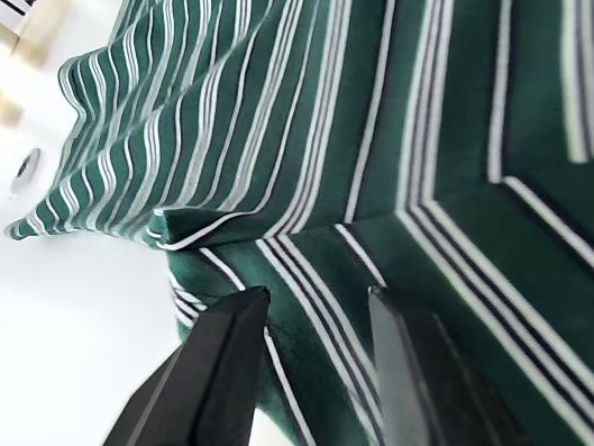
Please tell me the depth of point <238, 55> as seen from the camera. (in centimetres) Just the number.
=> 19.8
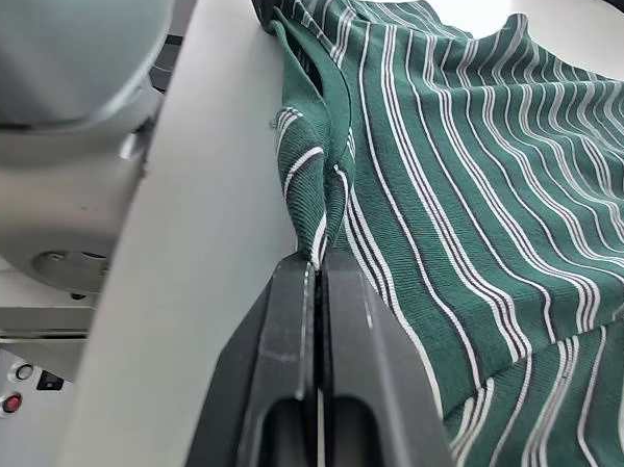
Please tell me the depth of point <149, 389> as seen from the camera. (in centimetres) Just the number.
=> 11.8
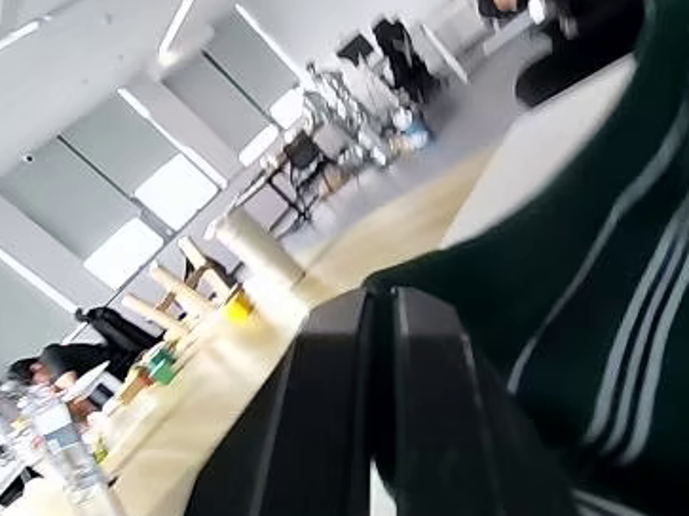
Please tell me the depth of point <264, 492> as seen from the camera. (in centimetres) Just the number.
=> 6.1
